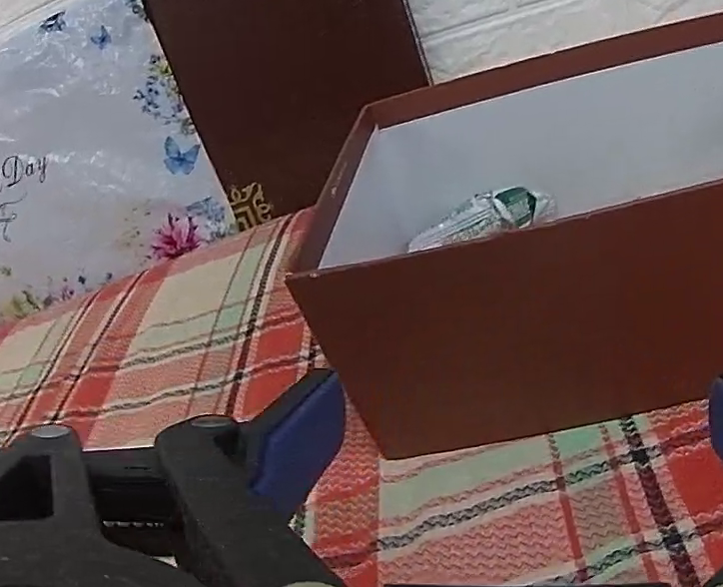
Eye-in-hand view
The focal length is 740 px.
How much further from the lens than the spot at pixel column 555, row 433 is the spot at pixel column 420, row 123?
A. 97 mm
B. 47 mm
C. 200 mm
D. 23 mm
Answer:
A
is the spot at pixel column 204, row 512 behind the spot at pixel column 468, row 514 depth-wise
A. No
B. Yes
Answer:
A
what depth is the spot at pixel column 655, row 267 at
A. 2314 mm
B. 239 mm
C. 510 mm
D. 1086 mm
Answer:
B
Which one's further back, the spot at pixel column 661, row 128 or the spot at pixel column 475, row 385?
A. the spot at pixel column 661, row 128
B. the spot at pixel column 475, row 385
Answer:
A
